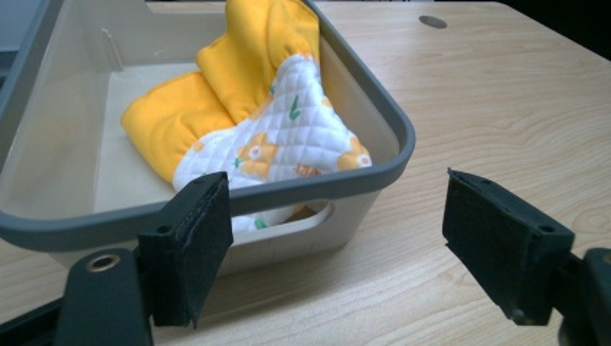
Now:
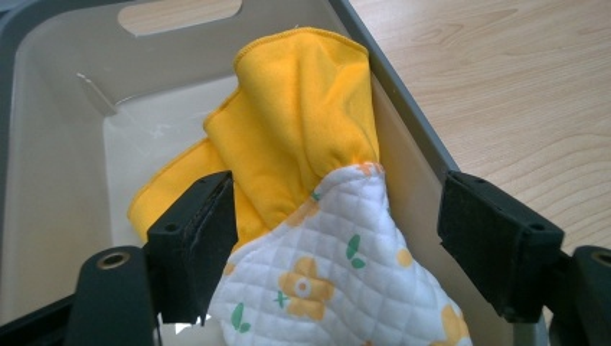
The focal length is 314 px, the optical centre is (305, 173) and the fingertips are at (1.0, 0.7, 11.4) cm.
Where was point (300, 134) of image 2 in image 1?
[265, 42]
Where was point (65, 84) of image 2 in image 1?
[93, 31]
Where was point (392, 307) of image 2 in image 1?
[316, 131]
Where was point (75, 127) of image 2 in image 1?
[87, 74]
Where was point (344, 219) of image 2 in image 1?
[289, 92]
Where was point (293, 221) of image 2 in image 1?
[254, 116]
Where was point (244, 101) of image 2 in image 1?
[228, 39]
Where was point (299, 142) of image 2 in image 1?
[264, 47]
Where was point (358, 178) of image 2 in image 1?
[300, 61]
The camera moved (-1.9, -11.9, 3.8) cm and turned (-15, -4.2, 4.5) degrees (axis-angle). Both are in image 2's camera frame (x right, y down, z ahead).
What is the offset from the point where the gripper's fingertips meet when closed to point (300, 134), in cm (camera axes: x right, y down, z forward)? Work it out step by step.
In image 1: (265, 42)
Lens distortion: small
Corrected for the turn = (265, 42) rotated by (15, 4.2, -4.5) degrees = (268, -64)
Disparity in y = -64 − 134 = -198 px
Pixels from centre = -64 − 173 = -237 px
Depth = (focal length × move down − pixels from centre × move ahead) ÷ disparity = (314 × (-11.9) − (-237) × 3.8) ÷ (-198) = (-3736.6 − (-900.6)) ÷ (-198) = -2836 ÷ (-198) = 14.3 cm
Right of the camera = (x − centre x) × depth ÷ focal length = (300 − 305) × 14.3 ÷ 314 = -0.2 cm
Down from the camera = (y − centre y) × depth ÷ focal length = (134 − 173) × 14.3 ÷ 314 = -1.8 cm
From the fingertips = (right, down, depth) − fingertips = (-0.2, -1.8, 14.3) − (1.0, 0.7, 11.4) = (-1.2, -2.5, 2.9) cm
Between the fingers? no
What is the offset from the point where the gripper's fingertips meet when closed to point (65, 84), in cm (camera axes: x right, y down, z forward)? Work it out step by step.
In image 1: (93, 31)
Lens distortion: small
Corrected for the turn = (93, 31) rotated by (15, 4.2, -4.5) degrees = (80, -53)
Disparity in y = -53 − 84 = -137 px
Pixels from centre = -53 − 173 = -226 px
Depth = (focal length × move down − pixels from centre × move ahead) ÷ disparity = (314 × (-11.9) − (-226) × 3.8) ÷ (-137) = (-3736.6 − (-858.8)) ÷ (-137) = -2877.8 ÷ (-137) = 21.0 cm
Right of the camera ≈ -16.3 cm
Down from the camera ≈ -6.0 cm
From the fingertips = (right, down, depth) − fingertips = (-16.3, -6.0, 21.0) − (1.0, 0.7, 11.4) = (-17.3, -6.7, 9.6) cm
Between the fingers? no
